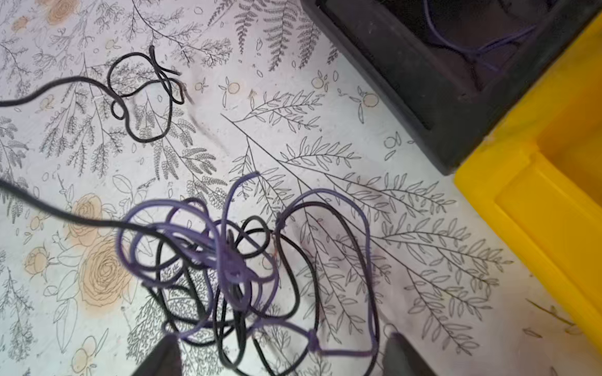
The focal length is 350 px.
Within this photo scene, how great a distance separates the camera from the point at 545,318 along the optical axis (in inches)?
5.55

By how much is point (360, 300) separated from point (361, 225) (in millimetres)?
32

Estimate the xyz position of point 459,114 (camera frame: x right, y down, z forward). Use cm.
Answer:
(5.6, -2.5, 12.6)

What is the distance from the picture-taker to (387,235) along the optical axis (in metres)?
0.166

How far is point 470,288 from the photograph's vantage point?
0.151 meters

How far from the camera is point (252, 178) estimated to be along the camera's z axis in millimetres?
195

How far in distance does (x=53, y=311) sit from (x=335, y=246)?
0.553 feet

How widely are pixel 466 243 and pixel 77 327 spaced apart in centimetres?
20.5

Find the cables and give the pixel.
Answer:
(247, 273)

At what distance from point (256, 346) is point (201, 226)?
65 mm

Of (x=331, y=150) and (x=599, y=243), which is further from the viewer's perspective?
(x=331, y=150)

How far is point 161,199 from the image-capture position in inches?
8.16

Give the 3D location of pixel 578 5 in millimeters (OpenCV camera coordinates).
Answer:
(74, -46, 94)

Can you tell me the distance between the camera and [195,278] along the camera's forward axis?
0.605ft

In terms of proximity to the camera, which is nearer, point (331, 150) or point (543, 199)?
point (543, 199)

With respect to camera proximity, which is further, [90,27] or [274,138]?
[90,27]

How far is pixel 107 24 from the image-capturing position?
283 millimetres

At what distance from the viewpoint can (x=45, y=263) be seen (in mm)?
214
